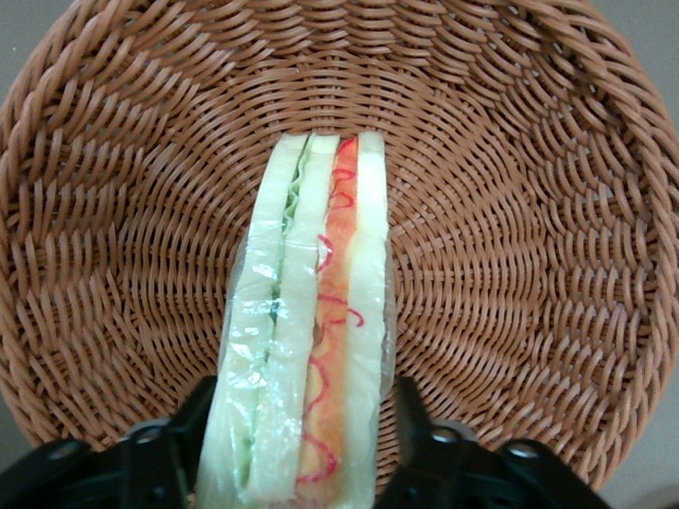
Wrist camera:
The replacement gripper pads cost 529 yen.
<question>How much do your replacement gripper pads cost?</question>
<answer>The replacement gripper pads cost 529 yen.</answer>
<question>How far does the camera sit from the spot at (650, 268)? Tell me briefly.</question>
<answer>The camera is 17.1 cm from the spot at (650, 268).</answer>
<question>What's the length of the vector from the sandwich @ (308, 330) to the basket @ (552, 265)? Tell me briefly.</question>
<answer>I'd say 14.5 cm.</answer>
<question>camera to the sandwich @ (308, 330) distance pls
Tell me briefly.</question>
<answer>Roughly 12.7 cm.</answer>
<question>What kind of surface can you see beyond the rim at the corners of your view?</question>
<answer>A plain grey surface.</answer>
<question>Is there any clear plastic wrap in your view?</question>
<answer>Yes, there is clear plastic wrap in view.</answer>
<question>Let me know the depth of the basket @ (552, 265). Tell me briefly.</question>
<answer>About 20.9 cm.</answer>
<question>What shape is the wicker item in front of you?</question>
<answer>The wicker item is round.</answer>
